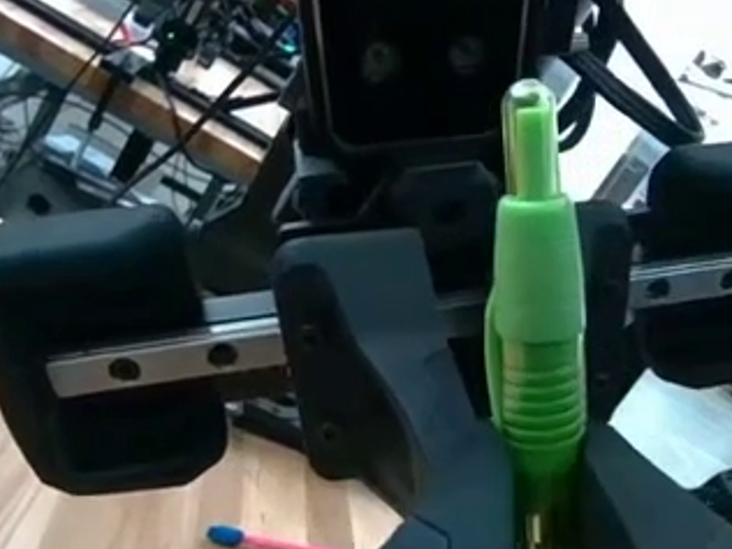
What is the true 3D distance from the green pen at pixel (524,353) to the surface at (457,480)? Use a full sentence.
The actual distance between the green pen at pixel (524,353) and the surface at (457,480) is close to 2 cm.

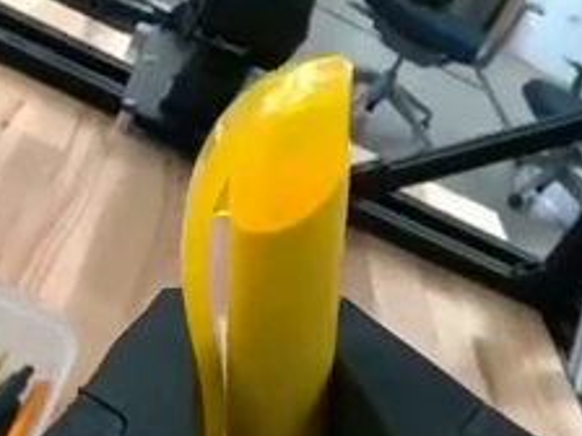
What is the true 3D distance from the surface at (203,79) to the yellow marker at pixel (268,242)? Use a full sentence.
The actual distance between the surface at (203,79) and the yellow marker at pixel (268,242) is close to 62 cm.

